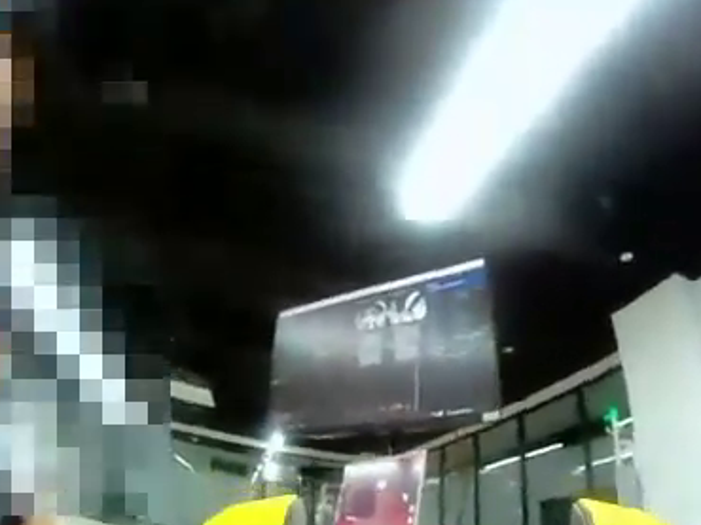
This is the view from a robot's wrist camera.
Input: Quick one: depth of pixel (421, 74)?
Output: 1.7 m.
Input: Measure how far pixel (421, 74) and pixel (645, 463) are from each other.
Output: 2.8 m.
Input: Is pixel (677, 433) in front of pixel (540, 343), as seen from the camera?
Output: Yes.
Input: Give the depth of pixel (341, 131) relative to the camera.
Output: 2.1 m.
